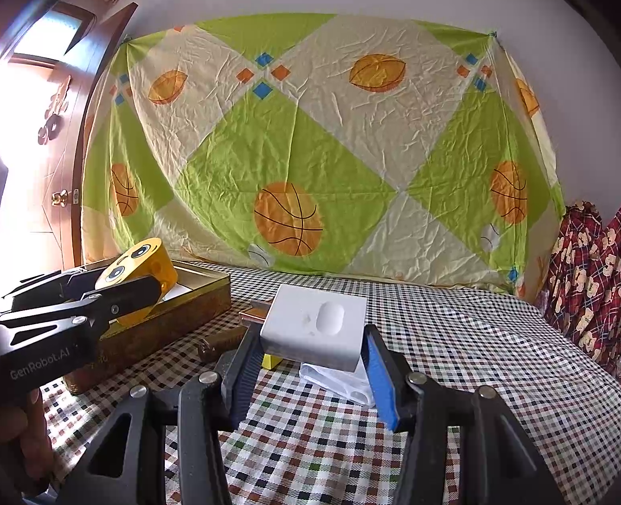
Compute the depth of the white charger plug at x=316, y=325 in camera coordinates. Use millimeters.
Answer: 108 mm.
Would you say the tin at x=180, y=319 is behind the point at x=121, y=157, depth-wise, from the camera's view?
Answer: No.
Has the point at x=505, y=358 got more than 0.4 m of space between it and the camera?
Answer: No.
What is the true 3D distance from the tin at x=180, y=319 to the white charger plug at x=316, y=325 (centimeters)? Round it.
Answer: 22 cm.
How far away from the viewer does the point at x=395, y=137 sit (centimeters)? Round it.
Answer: 47 cm.
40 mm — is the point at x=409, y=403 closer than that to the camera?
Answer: No.
